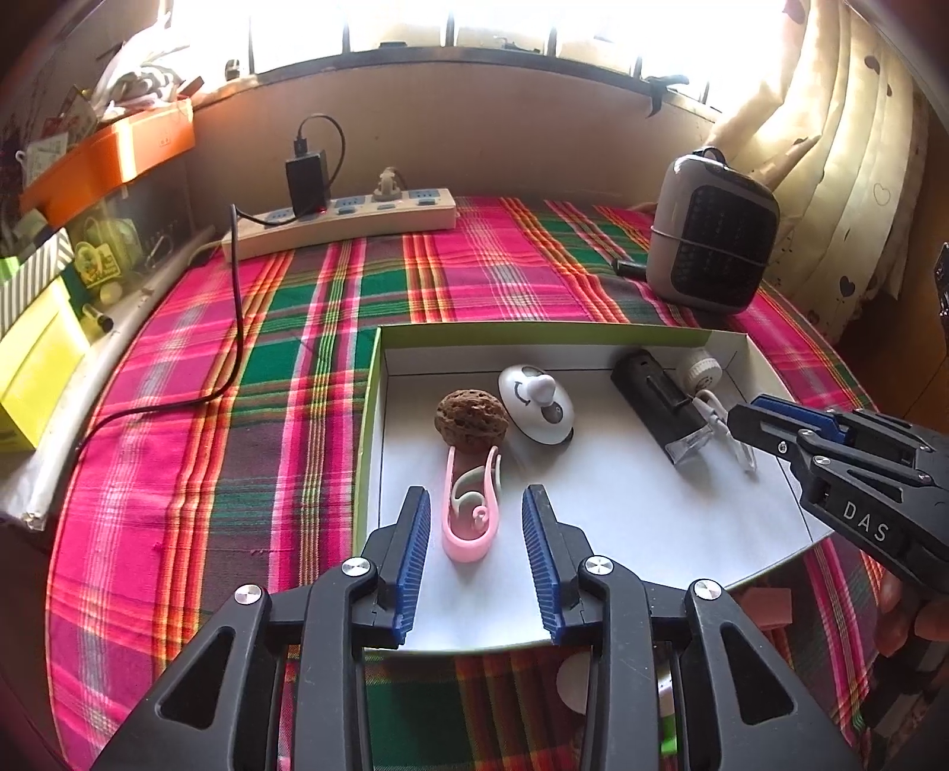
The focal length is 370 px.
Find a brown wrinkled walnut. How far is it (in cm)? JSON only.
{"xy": [469, 419], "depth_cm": 15.3}
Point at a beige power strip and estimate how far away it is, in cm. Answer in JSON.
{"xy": [420, 210], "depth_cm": 32.4}
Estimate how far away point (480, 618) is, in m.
0.121
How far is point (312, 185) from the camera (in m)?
0.295
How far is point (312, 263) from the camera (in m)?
0.296
